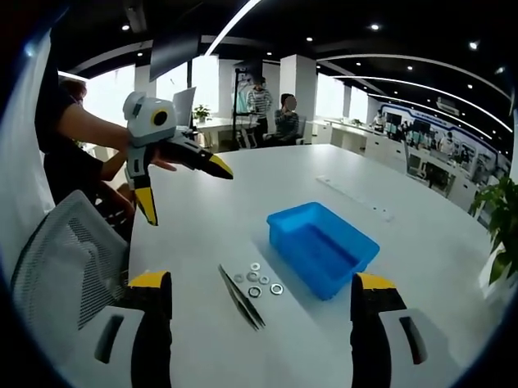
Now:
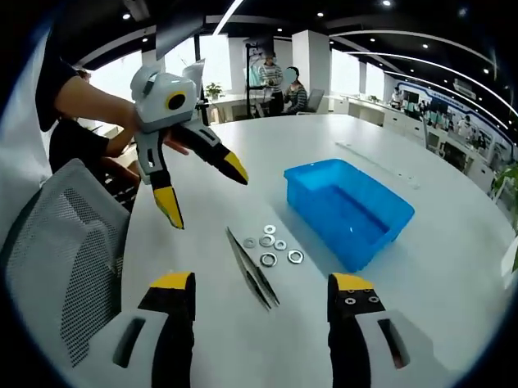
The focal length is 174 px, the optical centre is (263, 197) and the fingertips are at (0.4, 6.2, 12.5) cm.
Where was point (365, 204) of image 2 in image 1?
[337, 241]
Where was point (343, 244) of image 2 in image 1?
[314, 279]
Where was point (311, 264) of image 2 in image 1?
[290, 295]
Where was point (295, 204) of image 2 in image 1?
[276, 244]
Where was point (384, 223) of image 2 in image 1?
[354, 257]
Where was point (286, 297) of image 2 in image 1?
[270, 322]
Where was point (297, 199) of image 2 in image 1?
[278, 240]
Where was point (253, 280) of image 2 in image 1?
[244, 308]
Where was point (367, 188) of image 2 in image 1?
[338, 228]
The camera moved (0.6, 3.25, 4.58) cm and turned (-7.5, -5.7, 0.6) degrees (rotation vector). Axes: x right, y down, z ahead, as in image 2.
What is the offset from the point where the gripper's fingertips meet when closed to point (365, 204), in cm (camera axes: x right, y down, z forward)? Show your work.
In image 1: (337, 241)
Lens distortion: too large to triangulate
Depth by eye ≈ 24.5 cm
Right of the camera ≈ 16.4 cm
Down from the camera ≈ 1.1 cm
Offset = (right, down, depth) - fingertips = (16.4, 1.1, 24.5) - (0.4, 6.2, 12.5) = (16.0, -5.1, 12.0) cm
Between the fingers? no
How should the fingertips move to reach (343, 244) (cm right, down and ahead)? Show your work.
In image 1: (314, 279)
Lens distortion: large, but it mostly cancels out here
Without the rotation = (314, 279) rotated by (7.5, 5.7, -0.6) degrees = (331, 254)
Parallax in x = 331 - 343 = -12 px
Pixels from centre = 331 - 263 = 68 px
Depth = (focal length * move right - pixels from centre * move ahead) / parallax = (174 * 0.6 - 68 * 4.58) / (-12) = (104.4 - 311.44) / (-12) = -207.04 / (-12) = 17.3 cm
Right of the camera ≈ 8.9 cm
Down from the camera ≈ 5.2 cm
Offset = (right, down, depth) - fingertips = (8.9, 5.2, 17.3) - (0.4, 6.2, 12.5) = (8.5, -1.0, 4.8) cm
Between the fingers? no
